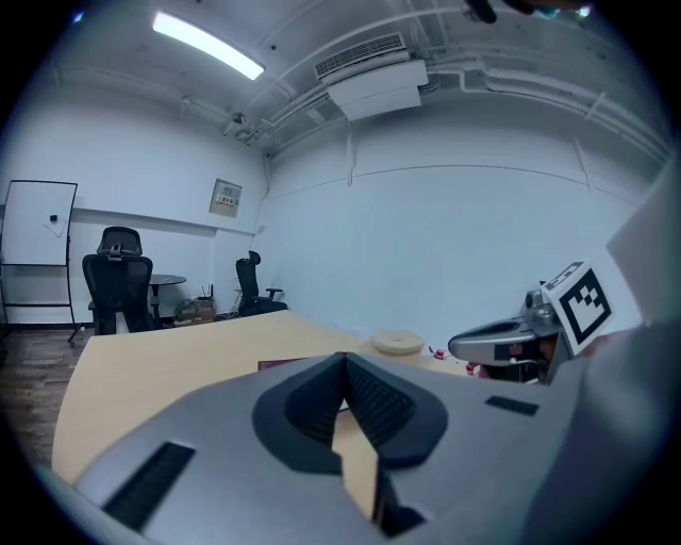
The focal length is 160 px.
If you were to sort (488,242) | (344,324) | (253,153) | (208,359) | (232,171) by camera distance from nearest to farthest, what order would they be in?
(208,359) → (488,242) → (344,324) → (232,171) → (253,153)

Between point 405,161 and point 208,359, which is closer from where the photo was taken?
point 208,359

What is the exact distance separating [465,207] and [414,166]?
2.071 ft

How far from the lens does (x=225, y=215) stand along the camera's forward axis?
2116 millimetres

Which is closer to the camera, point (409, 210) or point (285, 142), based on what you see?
point (409, 210)

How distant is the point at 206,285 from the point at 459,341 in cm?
291.5

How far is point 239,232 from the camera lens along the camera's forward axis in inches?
94.40

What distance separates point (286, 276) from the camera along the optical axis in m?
2.226

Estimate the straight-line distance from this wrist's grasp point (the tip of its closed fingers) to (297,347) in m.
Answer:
0.541

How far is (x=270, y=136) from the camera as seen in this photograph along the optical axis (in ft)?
6.686

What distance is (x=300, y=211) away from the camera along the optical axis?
6.923 feet

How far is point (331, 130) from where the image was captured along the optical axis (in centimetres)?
186.9

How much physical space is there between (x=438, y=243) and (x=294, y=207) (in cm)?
191.9

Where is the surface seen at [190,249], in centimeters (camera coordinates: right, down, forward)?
(-215.9, -34.3, 182.1)

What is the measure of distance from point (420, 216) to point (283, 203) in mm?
1989

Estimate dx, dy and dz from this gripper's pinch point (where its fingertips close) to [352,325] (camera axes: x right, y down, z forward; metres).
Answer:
(0.127, 0.503, 1.557)

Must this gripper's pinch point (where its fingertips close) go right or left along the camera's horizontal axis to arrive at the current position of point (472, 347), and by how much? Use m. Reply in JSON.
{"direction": "right", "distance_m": 0.148}

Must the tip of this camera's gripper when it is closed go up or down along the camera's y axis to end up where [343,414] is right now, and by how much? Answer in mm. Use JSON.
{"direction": "down", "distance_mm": 255}

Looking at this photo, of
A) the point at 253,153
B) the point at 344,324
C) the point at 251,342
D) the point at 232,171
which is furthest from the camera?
the point at 253,153

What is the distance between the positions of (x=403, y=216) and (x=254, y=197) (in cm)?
248.9

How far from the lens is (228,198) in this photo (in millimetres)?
2099

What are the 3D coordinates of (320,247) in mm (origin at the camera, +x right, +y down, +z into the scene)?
(-232, -310, 1906)

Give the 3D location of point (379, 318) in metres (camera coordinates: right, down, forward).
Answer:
(0.382, 0.446, 1.511)

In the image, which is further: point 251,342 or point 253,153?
point 253,153

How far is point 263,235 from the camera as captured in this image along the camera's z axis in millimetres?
2576

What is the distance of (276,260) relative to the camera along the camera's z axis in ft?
7.754

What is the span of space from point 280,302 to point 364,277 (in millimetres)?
1284
